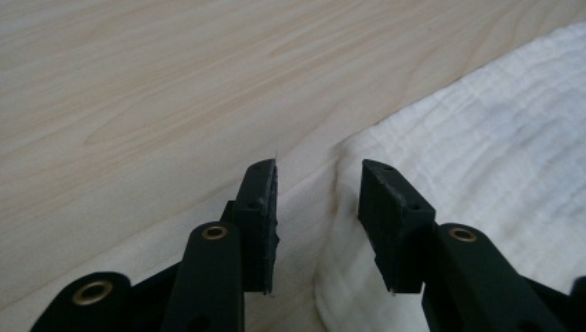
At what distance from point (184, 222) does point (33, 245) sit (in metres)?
0.054

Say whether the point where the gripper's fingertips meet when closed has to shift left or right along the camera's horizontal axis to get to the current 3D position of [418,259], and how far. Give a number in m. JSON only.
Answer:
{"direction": "right", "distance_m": 0.022}

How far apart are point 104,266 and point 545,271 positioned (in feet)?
0.548

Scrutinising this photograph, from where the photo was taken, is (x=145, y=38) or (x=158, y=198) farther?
(x=145, y=38)

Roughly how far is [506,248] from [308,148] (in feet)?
0.299

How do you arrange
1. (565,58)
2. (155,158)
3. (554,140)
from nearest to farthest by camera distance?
(155,158), (554,140), (565,58)

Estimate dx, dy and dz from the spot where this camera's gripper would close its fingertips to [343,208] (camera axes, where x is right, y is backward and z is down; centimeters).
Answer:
(1.1, -1.1, 1.0)

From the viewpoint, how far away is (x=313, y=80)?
160 millimetres

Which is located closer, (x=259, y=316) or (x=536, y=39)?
(x=259, y=316)

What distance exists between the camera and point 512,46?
188 mm

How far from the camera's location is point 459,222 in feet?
0.410

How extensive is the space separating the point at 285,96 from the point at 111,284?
0.381 feet

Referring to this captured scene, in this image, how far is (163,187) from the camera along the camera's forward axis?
0.406ft

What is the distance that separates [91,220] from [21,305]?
3.2cm

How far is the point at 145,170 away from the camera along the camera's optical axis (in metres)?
0.127

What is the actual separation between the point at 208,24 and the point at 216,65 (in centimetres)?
3.6

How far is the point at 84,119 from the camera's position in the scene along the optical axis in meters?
0.138

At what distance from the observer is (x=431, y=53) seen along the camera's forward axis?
0.179 metres

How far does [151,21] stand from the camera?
0.574 feet

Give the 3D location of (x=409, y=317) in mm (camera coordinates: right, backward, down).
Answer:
(41, -106, 54)

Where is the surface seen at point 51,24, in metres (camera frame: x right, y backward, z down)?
(-0.136, -0.167, -0.080)

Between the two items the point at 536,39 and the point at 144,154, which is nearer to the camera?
the point at 144,154

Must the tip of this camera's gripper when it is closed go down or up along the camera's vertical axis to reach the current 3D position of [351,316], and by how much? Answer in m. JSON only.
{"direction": "down", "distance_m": 0.045}

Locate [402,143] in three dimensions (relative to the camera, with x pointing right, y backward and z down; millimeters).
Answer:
(52, -143, -11)

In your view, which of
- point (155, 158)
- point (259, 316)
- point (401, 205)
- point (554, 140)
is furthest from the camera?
point (554, 140)

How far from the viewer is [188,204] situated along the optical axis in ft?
0.397

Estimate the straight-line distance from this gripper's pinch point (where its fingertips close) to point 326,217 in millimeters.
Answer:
17
